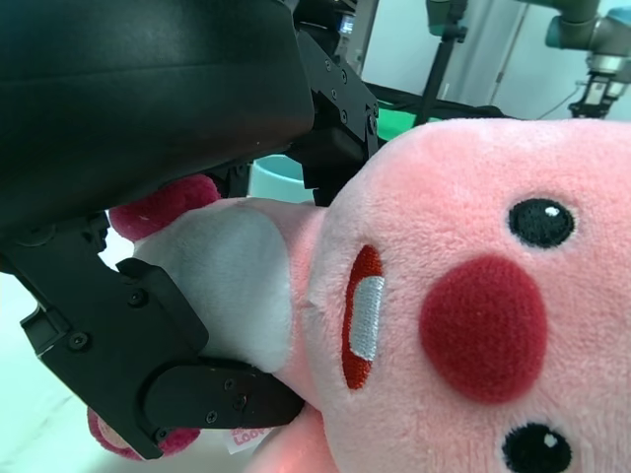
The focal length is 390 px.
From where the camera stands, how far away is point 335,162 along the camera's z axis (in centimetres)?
13.1

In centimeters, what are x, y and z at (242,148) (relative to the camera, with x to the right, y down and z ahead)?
(-1.5, -1.7, 7.4)

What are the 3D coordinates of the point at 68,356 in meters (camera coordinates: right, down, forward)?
(-0.047, 0.023, 0.073)

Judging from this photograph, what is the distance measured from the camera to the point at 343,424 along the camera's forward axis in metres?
0.08

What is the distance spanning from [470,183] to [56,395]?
0.22 metres

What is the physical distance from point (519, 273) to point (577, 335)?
0.041 feet

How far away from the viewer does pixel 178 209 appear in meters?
0.11

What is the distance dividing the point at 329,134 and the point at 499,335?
7.9 centimetres

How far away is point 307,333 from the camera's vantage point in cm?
8.6

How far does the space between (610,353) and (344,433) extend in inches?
1.91

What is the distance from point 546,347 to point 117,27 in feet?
0.26

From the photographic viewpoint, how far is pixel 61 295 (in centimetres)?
7.2

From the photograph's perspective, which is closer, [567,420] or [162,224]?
[567,420]

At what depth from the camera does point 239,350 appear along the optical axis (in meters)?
0.10

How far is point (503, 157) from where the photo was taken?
7.5 centimetres

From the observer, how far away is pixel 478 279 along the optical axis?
0.07 meters

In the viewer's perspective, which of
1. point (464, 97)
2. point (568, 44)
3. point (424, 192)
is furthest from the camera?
point (464, 97)

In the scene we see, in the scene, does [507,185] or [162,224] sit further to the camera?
[162,224]

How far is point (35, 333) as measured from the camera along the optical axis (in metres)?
0.07

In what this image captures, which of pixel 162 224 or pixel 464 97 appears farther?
pixel 464 97

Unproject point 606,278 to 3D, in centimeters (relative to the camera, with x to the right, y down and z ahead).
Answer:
(4.5, 0.7, 6.1)

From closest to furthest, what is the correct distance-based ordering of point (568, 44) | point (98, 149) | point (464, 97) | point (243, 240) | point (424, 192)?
1. point (98, 149)
2. point (424, 192)
3. point (243, 240)
4. point (568, 44)
5. point (464, 97)
